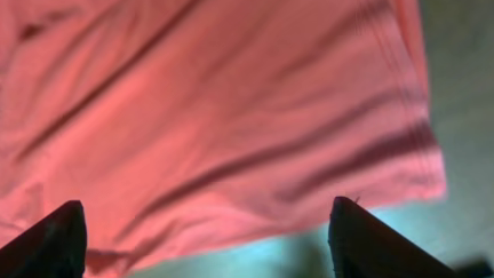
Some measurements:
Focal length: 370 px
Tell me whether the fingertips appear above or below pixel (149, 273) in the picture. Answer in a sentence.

The fingertips appear above pixel (149, 273) in the picture.

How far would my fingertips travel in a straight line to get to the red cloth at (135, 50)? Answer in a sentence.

The straight-line distance between the gripper tips and the red cloth is 301 mm.

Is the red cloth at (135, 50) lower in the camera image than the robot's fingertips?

No.

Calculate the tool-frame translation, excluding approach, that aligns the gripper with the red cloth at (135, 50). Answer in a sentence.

In the gripper's own frame, pointing the fingers straight at the red cloth at (135, 50) calls for a shift of 72 mm to the left and 46 mm down.

